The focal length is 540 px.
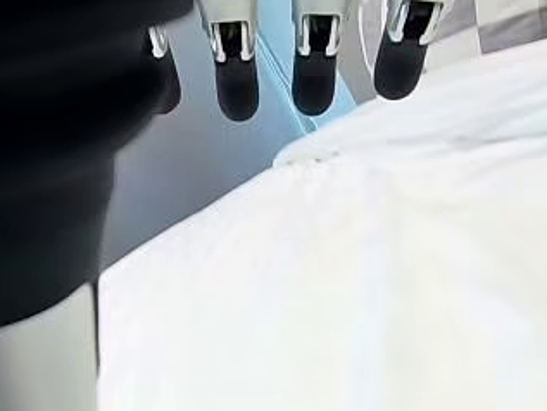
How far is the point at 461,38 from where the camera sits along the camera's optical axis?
0.865 m

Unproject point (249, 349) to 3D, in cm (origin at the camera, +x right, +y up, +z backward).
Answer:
(-2.0, -11.5, -43.2)

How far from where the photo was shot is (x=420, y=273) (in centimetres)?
40.4

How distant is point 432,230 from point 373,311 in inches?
4.01

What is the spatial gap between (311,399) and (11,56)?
317 millimetres

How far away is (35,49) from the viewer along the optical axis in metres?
0.052

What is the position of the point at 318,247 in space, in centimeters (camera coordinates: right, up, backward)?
(4.4, -4.2, -53.5)

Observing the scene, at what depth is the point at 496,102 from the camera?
586 millimetres

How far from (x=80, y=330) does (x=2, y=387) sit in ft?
0.040

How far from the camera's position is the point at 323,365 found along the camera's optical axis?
360 mm

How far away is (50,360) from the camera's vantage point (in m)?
0.076

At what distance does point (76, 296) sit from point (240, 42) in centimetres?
11.7

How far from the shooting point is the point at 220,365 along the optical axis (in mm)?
432

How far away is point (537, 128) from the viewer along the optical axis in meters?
0.506

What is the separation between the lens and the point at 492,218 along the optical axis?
0.420 meters

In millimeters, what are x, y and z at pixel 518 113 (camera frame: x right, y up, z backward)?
(237, 89, -543)

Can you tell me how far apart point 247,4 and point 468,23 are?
2.570ft

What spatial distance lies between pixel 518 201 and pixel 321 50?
29.5 cm
